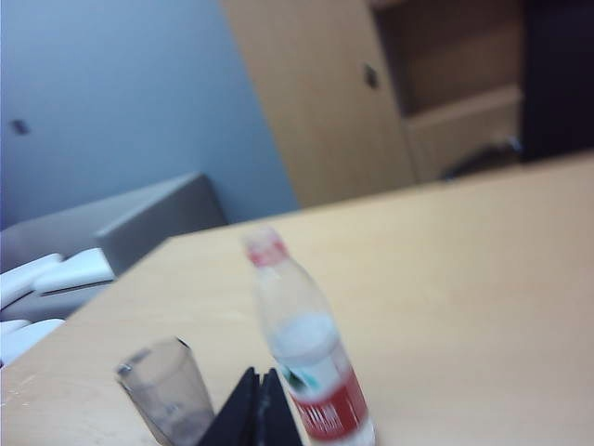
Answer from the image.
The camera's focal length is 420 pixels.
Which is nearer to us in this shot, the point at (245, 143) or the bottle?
The bottle.
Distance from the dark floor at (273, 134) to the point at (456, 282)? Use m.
No dark floor in view, so I can't say.
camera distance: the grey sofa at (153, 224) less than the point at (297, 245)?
No.
